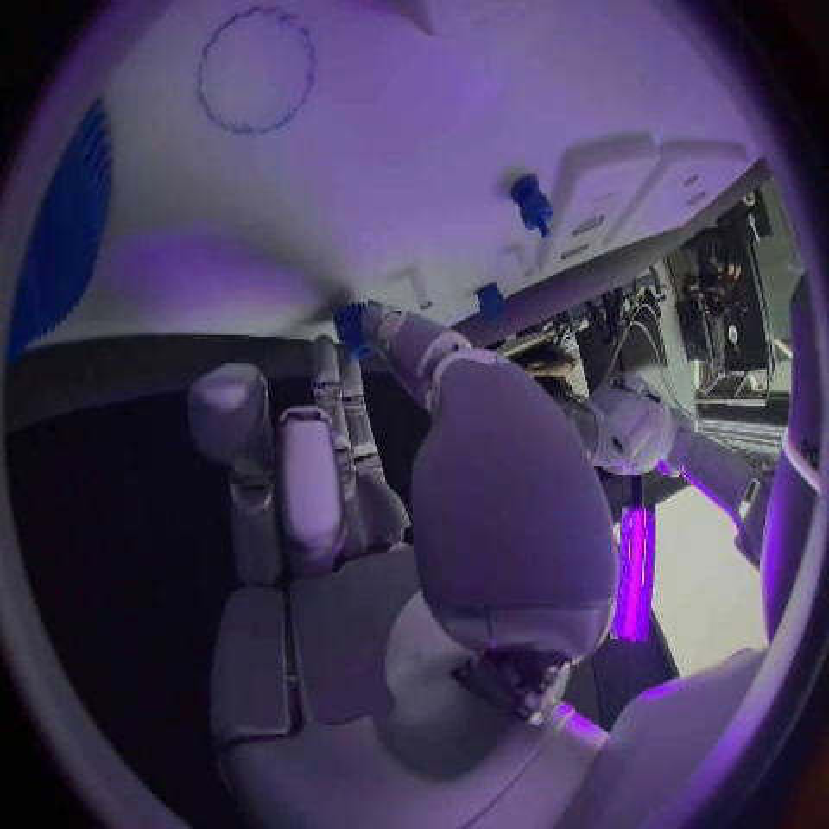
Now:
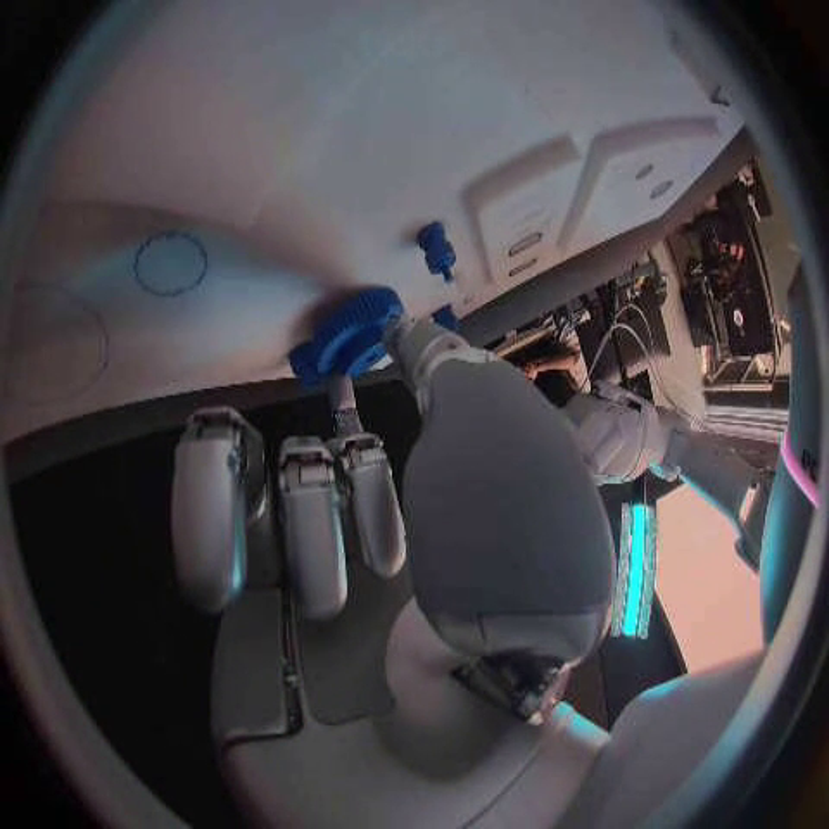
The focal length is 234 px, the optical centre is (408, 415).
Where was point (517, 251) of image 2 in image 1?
[578, 232]
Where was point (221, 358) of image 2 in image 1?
[257, 288]
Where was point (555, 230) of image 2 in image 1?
[613, 218]
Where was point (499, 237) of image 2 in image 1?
[575, 212]
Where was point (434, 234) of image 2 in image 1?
[531, 188]
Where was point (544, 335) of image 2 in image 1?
[544, 341]
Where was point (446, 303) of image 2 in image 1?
[493, 280]
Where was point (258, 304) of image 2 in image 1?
[333, 209]
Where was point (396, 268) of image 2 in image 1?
[485, 219]
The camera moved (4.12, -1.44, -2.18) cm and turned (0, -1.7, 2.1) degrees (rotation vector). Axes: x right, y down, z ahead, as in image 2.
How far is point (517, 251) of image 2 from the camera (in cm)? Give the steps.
In image 1: (578, 232)
Lens distortion: too large to triangulate
Depth by eye ≈ 13.3 cm
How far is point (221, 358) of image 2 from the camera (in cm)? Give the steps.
In image 1: (257, 288)
Lens distortion: too large to triangulate
Depth by eye ≈ 10.2 cm
